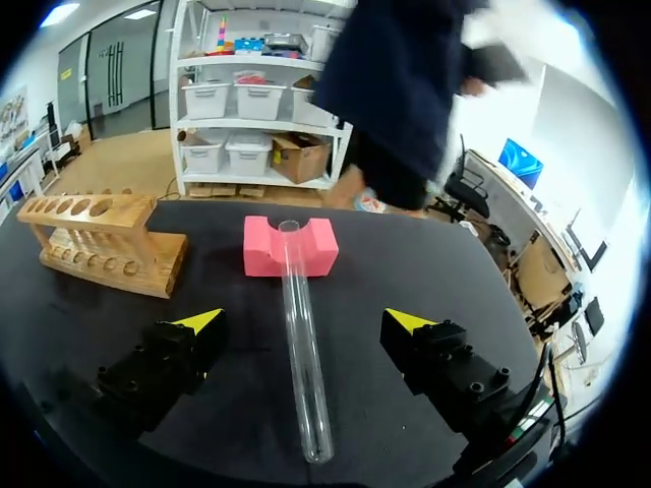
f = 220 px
the pink block located at (262, 253) z distance from camera: 0.17 m.
depth difference (the spot at pixel (461, 182) farther than the spot at pixel (305, 156)): 0.25 m.
depth of the spot at pixel (161, 101): 2.10 m.
farther of the spot at pixel (372, 234) and the spot at pixel (203, 178): The spot at pixel (203, 178).
the spot at pixel (261, 139)–the pink block located at (262, 253) distance: 1.40 m.
